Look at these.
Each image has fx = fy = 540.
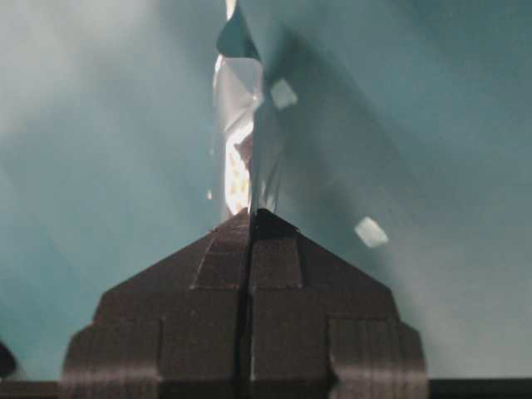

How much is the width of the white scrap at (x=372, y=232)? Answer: ~13mm.
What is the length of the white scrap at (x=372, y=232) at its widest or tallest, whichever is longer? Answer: ~18mm.
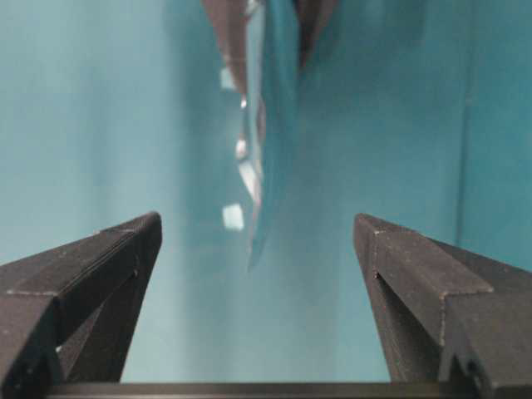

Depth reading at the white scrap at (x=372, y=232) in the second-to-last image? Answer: ~291mm.
